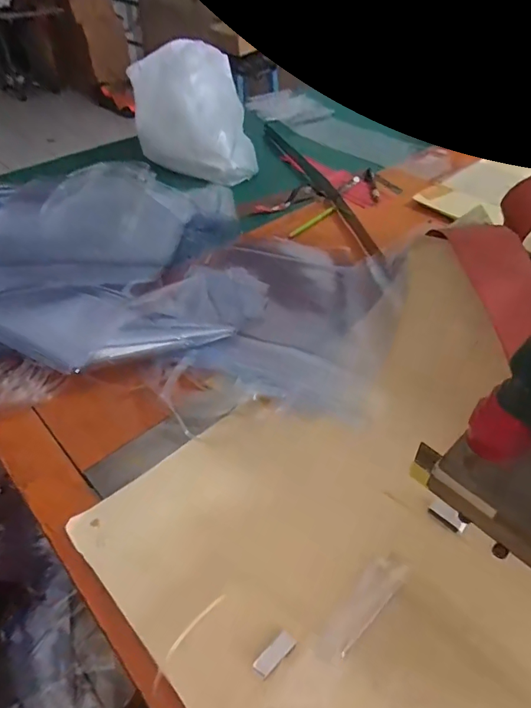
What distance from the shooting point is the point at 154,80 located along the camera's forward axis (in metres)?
0.84

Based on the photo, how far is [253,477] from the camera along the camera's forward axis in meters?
0.43

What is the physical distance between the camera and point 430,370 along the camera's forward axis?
509mm

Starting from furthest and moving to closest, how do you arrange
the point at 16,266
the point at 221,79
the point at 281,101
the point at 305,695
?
the point at 281,101
the point at 221,79
the point at 16,266
the point at 305,695

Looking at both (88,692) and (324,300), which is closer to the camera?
(324,300)

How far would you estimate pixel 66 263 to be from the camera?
621 mm

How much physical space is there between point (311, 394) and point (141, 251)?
1.194 ft

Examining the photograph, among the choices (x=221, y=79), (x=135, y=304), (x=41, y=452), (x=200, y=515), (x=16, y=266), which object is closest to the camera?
(x=200, y=515)

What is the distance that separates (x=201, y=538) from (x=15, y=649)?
93.5 cm

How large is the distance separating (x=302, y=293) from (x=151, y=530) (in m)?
0.36

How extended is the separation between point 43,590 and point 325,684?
999mm

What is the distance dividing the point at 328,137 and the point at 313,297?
2.005ft

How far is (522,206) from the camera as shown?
58.6 cm

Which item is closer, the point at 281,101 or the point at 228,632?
the point at 228,632

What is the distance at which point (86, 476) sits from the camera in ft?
1.41

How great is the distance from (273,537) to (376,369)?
0.699 feet

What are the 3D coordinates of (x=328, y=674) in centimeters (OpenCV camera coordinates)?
(4.3, 21.7, 30.8)

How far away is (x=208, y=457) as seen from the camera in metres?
0.44

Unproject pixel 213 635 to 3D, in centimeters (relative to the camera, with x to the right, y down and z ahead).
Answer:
(-3.7, 20.0, 32.2)

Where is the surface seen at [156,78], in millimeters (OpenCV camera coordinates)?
(-203, -512, 845)

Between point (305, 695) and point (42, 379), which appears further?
point (42, 379)

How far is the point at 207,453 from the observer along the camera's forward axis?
43.8cm

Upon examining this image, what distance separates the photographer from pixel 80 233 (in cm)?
67.8
